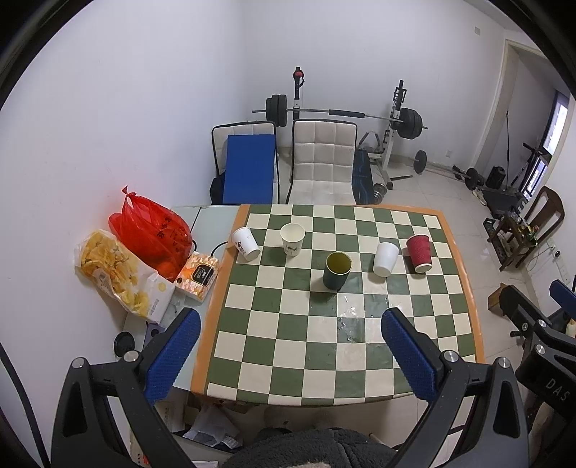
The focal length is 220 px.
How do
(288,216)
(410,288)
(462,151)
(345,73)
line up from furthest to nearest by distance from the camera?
1. (462,151)
2. (345,73)
3. (288,216)
4. (410,288)

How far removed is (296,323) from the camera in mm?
575

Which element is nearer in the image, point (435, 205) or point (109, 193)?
point (109, 193)

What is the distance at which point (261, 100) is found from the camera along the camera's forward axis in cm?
194.9

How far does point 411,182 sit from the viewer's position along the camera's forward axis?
86.54 inches

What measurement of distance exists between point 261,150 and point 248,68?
130.7cm

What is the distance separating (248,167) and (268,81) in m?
1.306

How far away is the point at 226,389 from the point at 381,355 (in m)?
0.417

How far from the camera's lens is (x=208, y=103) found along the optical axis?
3.502 feet

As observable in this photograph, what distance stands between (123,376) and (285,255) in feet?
2.181

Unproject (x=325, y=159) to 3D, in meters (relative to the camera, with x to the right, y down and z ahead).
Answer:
(0.233, -0.550, 1.344)

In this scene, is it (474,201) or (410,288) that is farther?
(474,201)

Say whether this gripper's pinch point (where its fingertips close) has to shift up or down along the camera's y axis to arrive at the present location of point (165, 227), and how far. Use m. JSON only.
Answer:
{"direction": "up", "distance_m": 0.089}

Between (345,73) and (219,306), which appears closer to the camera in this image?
(219,306)

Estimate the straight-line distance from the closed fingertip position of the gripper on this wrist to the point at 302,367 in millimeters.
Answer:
462

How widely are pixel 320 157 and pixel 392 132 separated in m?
1.171

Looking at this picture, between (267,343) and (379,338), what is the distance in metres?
0.307

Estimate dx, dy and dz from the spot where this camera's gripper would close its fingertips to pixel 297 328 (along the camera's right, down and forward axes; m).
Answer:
(0.023, 0.191, 0.437)

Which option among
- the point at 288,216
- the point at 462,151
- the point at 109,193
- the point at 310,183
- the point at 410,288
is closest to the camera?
the point at 109,193

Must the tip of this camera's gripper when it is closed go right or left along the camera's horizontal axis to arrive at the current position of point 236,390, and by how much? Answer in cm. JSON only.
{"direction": "left", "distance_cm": 13.4}

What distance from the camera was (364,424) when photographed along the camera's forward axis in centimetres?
83.8

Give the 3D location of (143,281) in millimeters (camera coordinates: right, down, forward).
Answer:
(-404, 102, 507)

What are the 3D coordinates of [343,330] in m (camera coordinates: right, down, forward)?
(0.147, 0.235, 0.558)

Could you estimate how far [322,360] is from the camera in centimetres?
50.8

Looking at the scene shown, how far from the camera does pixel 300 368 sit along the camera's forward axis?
1.633 ft

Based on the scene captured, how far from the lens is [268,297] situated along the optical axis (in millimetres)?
625

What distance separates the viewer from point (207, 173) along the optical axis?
4.119 ft
